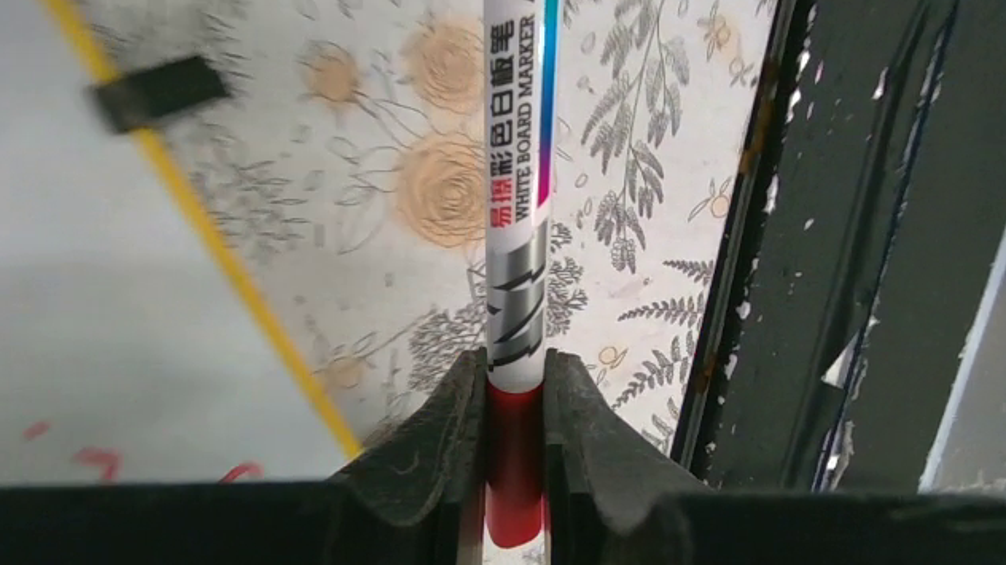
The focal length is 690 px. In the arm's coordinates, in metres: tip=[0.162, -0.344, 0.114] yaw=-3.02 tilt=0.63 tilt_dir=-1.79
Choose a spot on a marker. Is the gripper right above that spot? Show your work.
Marker: pixel (524, 40)
Spot straight below the gripper: (459, 255)
Error right in the image ≈ -0.010 m (measured in the arm's xy plane; from this camera angle, the point appears right of the landing spot)
Error up in the image ≈ 0.065 m
Image right, in the arm's axes = (cos(yaw), sin(yaw)) = (cos(-3.02), sin(-3.02)) = (-0.993, -0.121)
Image up, in the arm's axes = (-sin(yaw), cos(yaw)) = (0.121, -0.993)
Move = error right × image right + error up × image up = -0.010 × (-0.993, -0.121) + 0.065 × (0.121, -0.993) = (0.018, -0.063) m
Goal = tip + move = (0.162, -0.344) + (0.018, -0.063) = (0.180, -0.407) m
Distance to move = √(0.018² + (-0.063)²) = 0.066 m
Lined up (within 0.02 m)? 0.066 ≥ 0.02, so no
